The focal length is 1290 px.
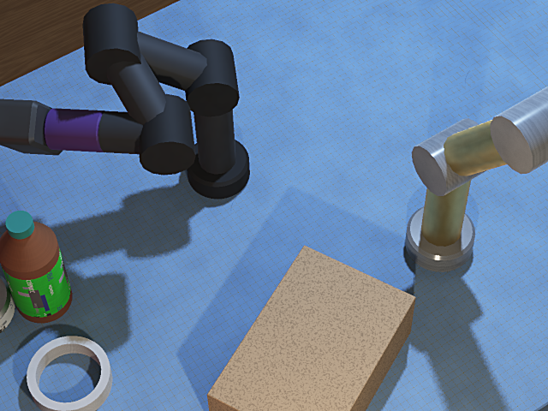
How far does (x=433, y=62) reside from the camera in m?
1.78

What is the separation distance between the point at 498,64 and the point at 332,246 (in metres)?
0.38

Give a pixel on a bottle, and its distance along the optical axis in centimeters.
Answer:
(34, 269), 146.3 centimeters

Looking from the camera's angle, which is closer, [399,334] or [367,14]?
[399,334]

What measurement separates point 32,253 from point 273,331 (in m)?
0.28

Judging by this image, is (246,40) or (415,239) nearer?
(415,239)

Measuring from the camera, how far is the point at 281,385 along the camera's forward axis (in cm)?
141.5

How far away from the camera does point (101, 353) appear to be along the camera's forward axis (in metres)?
1.51

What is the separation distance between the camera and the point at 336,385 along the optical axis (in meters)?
1.41

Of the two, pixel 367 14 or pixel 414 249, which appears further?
pixel 367 14

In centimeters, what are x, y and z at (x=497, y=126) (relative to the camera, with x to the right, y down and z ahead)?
(21.9, -7.7, 126.3)

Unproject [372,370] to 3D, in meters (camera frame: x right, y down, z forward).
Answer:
(0.108, 0.181, 1.424)

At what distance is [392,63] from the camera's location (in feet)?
5.84

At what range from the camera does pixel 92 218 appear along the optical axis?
164.4 centimetres

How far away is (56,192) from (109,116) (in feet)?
0.85

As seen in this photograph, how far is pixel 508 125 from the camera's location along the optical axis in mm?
1245

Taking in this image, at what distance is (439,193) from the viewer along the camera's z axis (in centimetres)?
145.3

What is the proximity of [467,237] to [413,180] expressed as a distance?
0.424 feet
